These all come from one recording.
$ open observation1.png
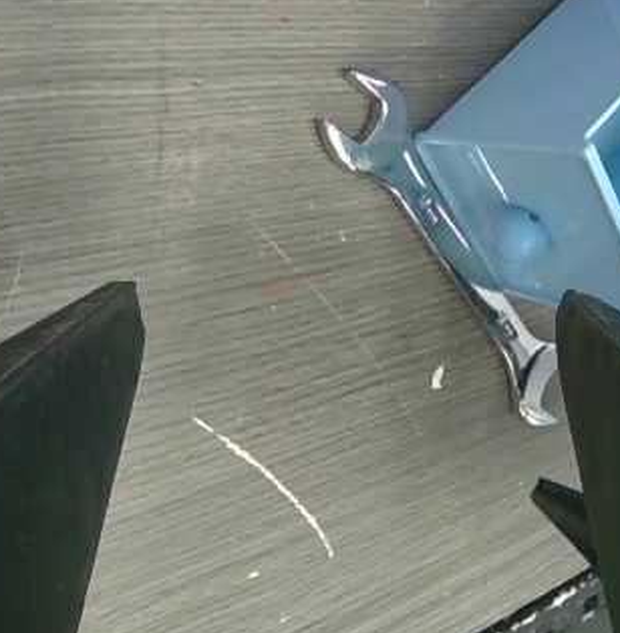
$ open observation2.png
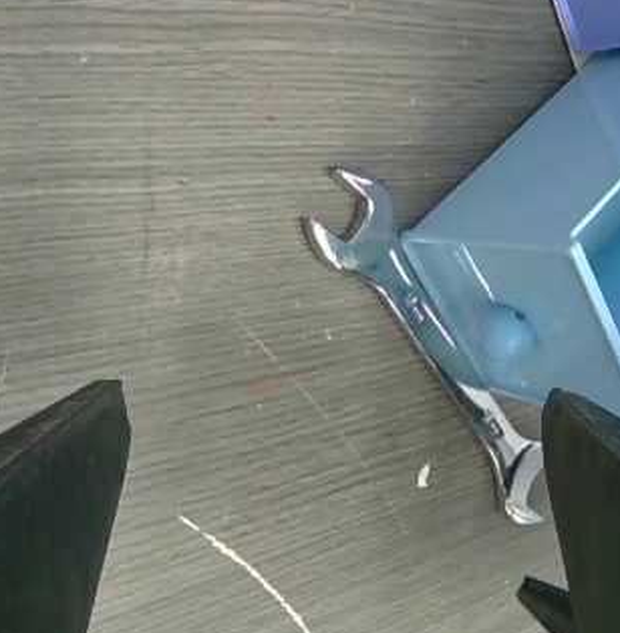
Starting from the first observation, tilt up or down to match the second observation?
up

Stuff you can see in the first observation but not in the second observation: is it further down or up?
down

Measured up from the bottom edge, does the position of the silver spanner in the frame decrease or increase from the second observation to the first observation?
increase

